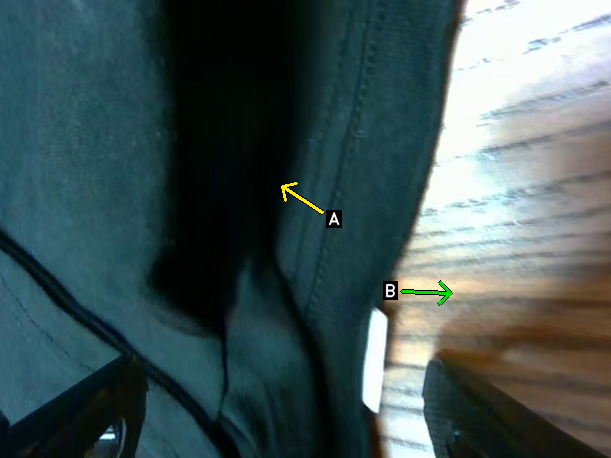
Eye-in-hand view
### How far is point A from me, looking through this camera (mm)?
105

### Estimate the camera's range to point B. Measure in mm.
98

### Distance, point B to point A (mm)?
48

